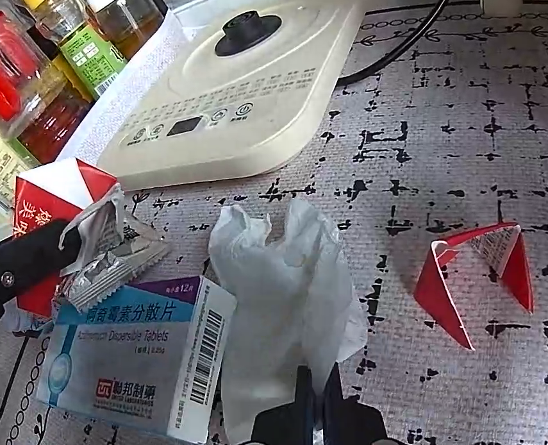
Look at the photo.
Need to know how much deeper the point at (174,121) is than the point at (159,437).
0.10m
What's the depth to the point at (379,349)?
0.13m
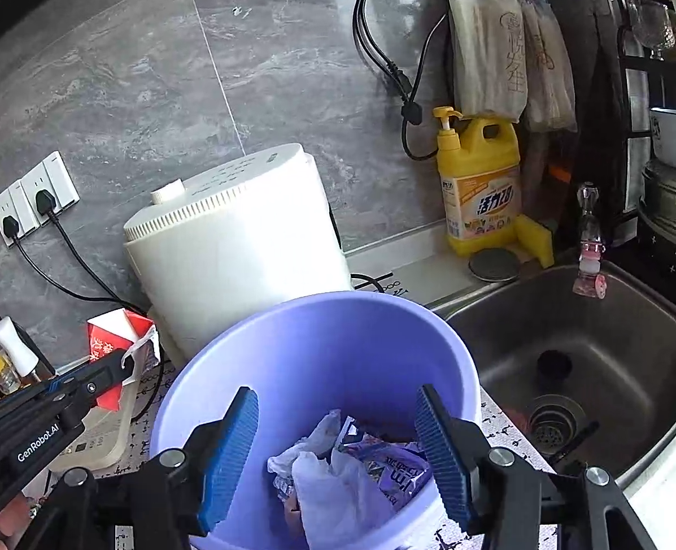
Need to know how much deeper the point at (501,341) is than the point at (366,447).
0.26m
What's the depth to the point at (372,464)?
0.24m
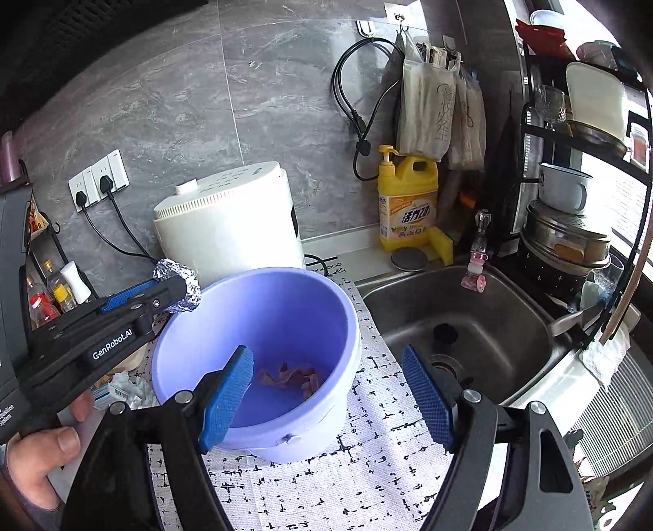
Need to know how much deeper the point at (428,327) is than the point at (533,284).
0.17m
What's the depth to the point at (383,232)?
0.56m
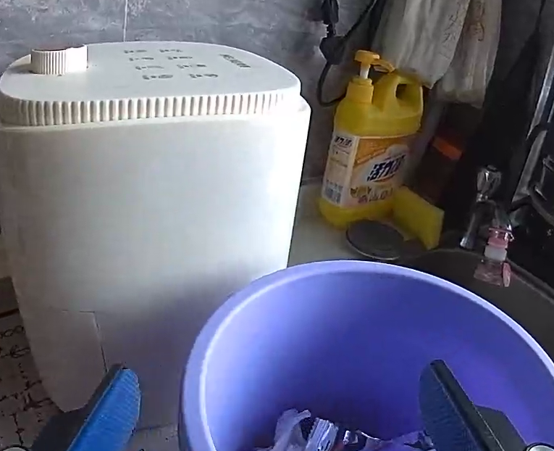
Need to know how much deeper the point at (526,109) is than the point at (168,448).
0.31m
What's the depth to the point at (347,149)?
0.56m
